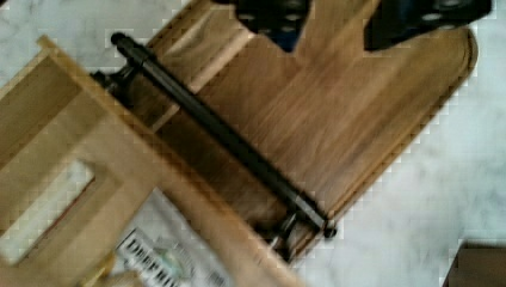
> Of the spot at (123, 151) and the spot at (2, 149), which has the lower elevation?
the spot at (123, 151)
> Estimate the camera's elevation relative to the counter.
440 mm
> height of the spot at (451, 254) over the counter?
0 mm
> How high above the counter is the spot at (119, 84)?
91 mm
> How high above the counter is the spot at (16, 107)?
85 mm
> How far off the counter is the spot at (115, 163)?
30 mm
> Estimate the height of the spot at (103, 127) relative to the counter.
28 mm
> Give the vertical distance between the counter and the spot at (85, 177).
61 mm
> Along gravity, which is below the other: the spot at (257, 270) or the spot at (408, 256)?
the spot at (408, 256)
